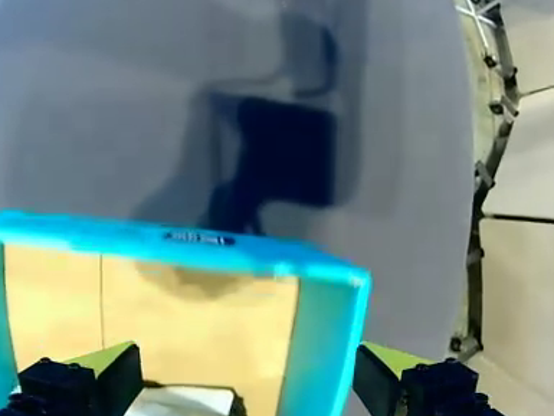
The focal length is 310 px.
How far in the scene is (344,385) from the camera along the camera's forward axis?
0.581 ft

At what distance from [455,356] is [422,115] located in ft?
4.66

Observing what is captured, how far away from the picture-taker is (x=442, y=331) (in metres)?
0.35

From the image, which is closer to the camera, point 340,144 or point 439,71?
point 340,144

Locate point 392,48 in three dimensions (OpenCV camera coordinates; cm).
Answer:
(15.3, -21.0, 33.9)

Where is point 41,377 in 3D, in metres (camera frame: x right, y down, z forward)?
(-0.064, 0.046, 0.055)

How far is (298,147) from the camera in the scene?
1.039 feet

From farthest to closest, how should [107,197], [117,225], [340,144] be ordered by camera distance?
[340,144] > [107,197] > [117,225]

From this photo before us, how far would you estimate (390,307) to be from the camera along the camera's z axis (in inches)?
13.27

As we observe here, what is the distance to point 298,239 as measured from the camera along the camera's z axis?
316 mm

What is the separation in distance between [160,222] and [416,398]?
279mm

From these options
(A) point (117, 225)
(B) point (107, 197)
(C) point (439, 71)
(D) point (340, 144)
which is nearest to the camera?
(A) point (117, 225)

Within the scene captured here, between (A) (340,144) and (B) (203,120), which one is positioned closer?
(B) (203,120)

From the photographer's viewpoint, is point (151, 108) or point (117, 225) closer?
point (117, 225)

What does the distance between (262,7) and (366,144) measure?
0.20 m

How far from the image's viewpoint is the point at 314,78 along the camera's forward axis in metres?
0.32

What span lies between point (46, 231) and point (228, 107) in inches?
8.40

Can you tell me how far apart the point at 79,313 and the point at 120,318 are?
0.05 metres

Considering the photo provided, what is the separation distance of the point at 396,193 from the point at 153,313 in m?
0.30

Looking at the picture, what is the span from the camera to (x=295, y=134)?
12.45 inches

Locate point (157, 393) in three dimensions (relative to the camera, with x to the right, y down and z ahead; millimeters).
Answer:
(-127, 201, 267)

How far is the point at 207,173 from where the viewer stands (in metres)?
0.30

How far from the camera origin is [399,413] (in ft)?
0.23
